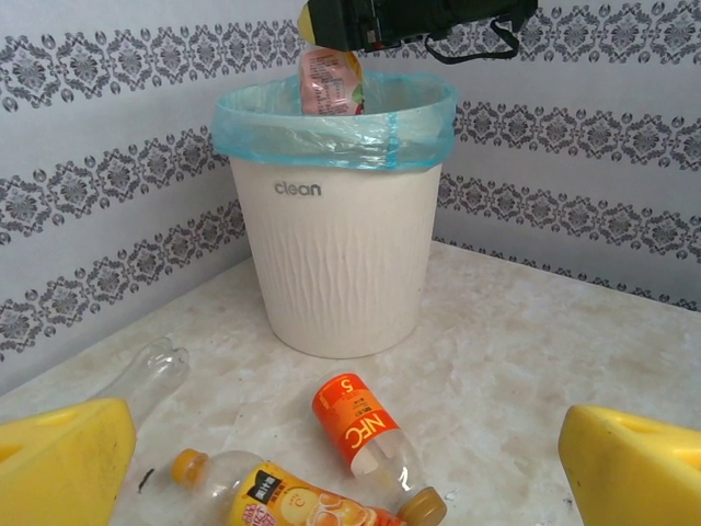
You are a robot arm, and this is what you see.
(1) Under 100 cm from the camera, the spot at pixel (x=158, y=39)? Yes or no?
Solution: Yes.
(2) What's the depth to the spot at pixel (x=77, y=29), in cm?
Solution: Depth: 48.8 cm.
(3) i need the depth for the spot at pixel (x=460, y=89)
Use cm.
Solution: I'd estimate 72.6 cm.
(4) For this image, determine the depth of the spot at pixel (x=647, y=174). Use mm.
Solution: Its depth is about 620 mm.
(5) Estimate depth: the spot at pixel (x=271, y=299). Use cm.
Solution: Looks like 53.8 cm.
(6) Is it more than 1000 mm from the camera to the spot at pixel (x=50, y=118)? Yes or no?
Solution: No.
